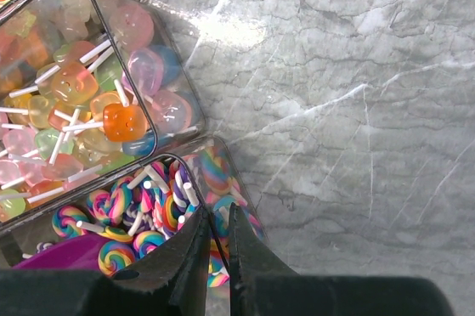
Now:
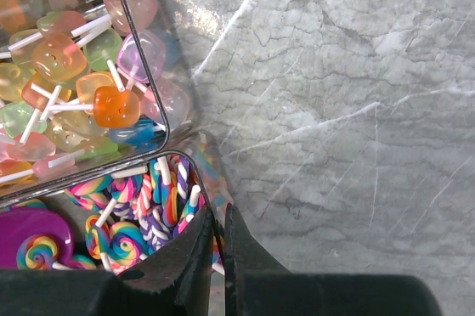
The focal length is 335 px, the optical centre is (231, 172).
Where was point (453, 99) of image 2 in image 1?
[449, 74]
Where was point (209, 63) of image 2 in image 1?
[194, 59]
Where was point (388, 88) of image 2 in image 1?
[375, 68]
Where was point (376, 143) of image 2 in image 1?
[368, 128]
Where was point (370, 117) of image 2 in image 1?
[359, 100]
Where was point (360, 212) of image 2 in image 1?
[357, 202]
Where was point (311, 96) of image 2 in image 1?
[295, 83]
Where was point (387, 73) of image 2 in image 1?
[372, 52]
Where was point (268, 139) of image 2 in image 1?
[255, 130]
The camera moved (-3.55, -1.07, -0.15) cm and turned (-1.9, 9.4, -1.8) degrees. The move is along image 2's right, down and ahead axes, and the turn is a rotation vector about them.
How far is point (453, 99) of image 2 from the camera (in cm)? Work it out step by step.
Match in image 1: (449, 74)
Lens distortion: small
With the camera's turn undone = (449, 74) rotated by (1.9, -9.4, 1.8) degrees = (382, 76)
Parallax in x = 382 − 453 = -71 px
Pixels from centre = 382 − 231 = 151 px
Depth = (focal length × move right − pixels from centre × move ahead) ÷ parallax = (335 × (-3.55) − 151 × (-0.15)) ÷ (-71) = (-1189.25 − (-22.65)) ÷ (-71) = -1166.6 ÷ (-71) = 16.4 cm
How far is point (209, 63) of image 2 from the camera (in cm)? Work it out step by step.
Match in image 1: (194, 59)
Lens distortion: small
With the camera's turn undone = (194, 59) rotated by (1.9, -9.4, 1.8) degrees = (140, 41)
Parallax in x = 140 − 209 = -69 px
Pixels from centre = 140 − 231 = -91 px
Depth = (focal length × move right − pixels from centre × move ahead) ÷ parallax = (335 × (-3.55) − (-91) × (-0.15)) ÷ (-69) = (-1189.25 − 13.65) ÷ (-69) = -1202.9 ÷ (-69) = 17.4 cm
